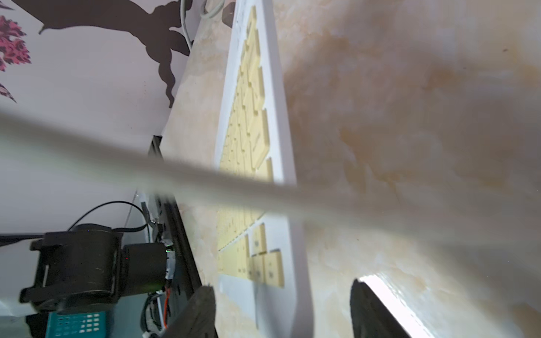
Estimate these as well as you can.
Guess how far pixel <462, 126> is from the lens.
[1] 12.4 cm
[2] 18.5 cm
[1] 12.4 cm
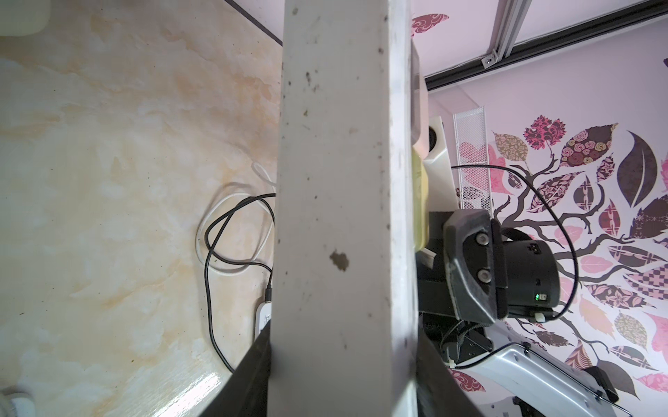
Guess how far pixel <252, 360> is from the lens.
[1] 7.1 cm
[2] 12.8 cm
[1] 7.1 cm
